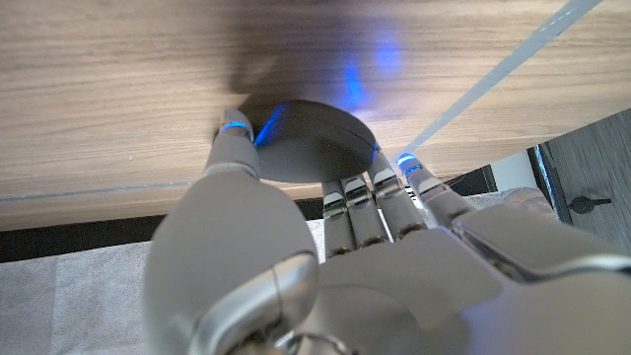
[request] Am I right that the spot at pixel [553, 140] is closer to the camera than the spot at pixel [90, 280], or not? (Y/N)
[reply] N
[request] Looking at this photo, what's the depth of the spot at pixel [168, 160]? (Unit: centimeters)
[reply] Around 24.3 cm
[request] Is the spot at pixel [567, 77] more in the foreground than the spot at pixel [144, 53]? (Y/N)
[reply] N
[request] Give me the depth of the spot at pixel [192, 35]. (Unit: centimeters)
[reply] Around 10.6 cm
